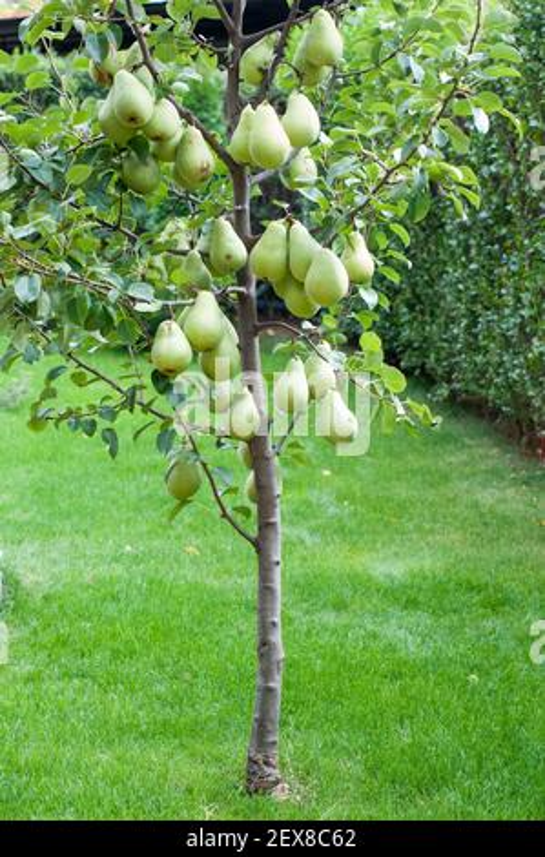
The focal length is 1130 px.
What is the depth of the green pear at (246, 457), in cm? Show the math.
Edges: (242, 442), (249, 469)
True size ≈ 6.6 cm
Size in pixels = √((249 - 242)² + (469 - 442)²) = 28 px
Depth = focal length × true size / size in pixels = 1130 × 6.6 / 28 = 266.4 cm
